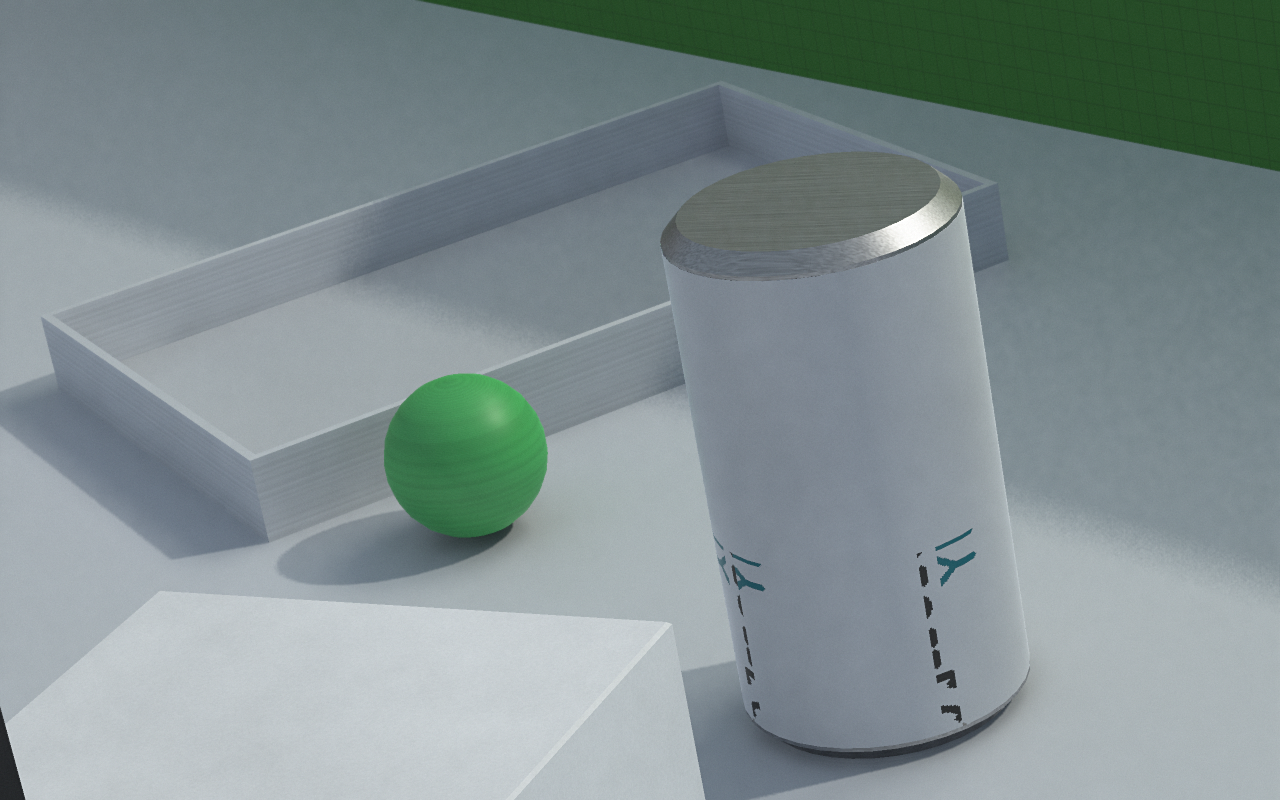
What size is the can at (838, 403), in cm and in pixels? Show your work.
Physical size ≈ 13.4 cm
Edges: (801, 157), (891, 755)
Apparent size = sqrt((891 - 801)^2 + (755 - 157)^2) = 605 px
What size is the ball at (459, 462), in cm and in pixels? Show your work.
Physical size ≈ 4.2 cm
Edges: (420, 522), (510, 387)
Apparent size = sqrt((510 - 420)^2 + (522 - 387)^2) = 162 px
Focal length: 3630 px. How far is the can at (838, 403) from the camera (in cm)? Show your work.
Depth = focal length * physical size / apparent size = 3630 * 13.4 / 605 = 80.4 cm
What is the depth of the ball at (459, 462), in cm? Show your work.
Depth = focal length * physical size / apparent size = 3630 * 4.2 / 162 = 94.1 cm
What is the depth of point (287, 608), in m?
0.75
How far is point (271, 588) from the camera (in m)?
0.94
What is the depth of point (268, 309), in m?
1.13
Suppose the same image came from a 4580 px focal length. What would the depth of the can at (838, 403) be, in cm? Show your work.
Depth = focal length * physical size / apparent size = 4580 * 13.4 / 605 = 101.4 cm
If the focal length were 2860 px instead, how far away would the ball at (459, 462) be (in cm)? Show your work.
Depth = focal length * physical size / apparent size = 2860 * 4.2 / 162 = 74.1 cm
